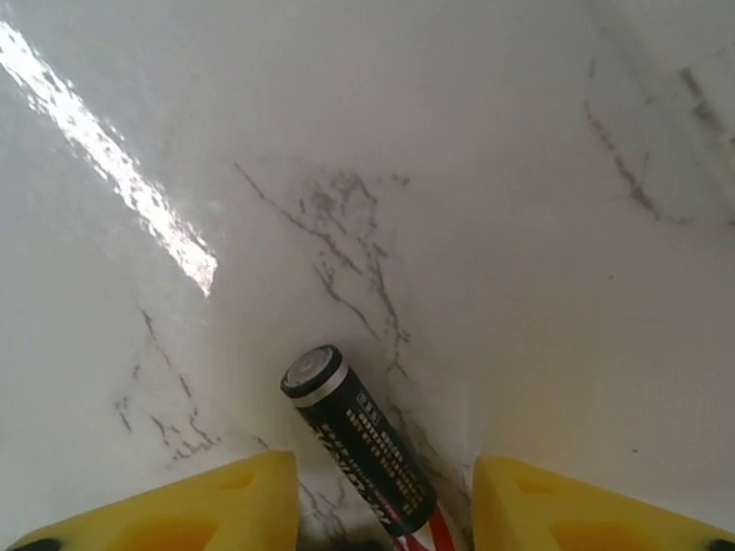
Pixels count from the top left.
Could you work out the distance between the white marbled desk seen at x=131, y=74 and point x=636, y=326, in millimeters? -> 77 mm
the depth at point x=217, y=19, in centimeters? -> 7.0 cm
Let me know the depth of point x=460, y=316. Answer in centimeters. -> 8.5 cm
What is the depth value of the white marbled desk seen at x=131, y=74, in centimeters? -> 7.4 cm
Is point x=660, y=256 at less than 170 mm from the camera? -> Yes
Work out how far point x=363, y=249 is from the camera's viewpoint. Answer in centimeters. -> 8.2 cm
